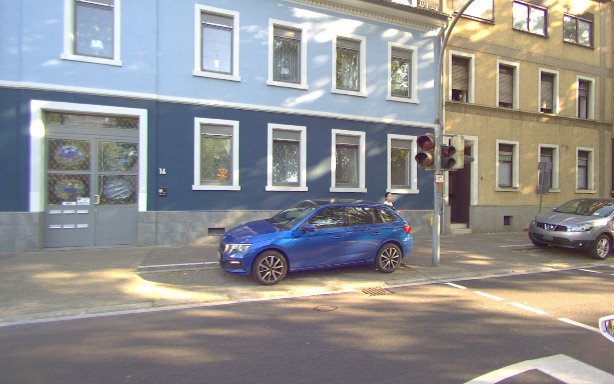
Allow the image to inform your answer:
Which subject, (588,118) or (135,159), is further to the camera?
(588,118)

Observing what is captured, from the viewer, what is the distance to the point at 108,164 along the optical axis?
8.94m

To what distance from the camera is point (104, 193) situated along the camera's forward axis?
29.3 ft

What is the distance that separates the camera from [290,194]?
10470 millimetres

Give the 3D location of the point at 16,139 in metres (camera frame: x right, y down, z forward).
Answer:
(-7.54, -1.37, 8.11)

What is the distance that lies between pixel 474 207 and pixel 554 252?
4014 millimetres

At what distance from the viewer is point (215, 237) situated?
962 centimetres

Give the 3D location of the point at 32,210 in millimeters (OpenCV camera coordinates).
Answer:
(-7142, 401, 8129)

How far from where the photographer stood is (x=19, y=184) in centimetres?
811

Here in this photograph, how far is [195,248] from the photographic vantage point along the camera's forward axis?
8634mm

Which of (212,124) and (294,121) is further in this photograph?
(294,121)

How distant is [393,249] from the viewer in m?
6.95

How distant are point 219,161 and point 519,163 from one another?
42.1 ft

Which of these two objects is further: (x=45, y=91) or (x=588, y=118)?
(x=588, y=118)

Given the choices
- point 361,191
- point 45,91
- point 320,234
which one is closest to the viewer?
point 320,234

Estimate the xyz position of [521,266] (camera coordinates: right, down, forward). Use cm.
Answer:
(498, 162, 739)

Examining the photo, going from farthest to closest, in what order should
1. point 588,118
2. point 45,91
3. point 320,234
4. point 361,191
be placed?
point 588,118
point 361,191
point 45,91
point 320,234

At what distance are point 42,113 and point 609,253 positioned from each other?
16151 mm

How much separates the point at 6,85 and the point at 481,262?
12.6 metres

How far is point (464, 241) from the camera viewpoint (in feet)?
33.9

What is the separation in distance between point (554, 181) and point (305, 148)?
1226 cm

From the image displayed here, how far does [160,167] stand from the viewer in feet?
30.2

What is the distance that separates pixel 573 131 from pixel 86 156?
20033 mm
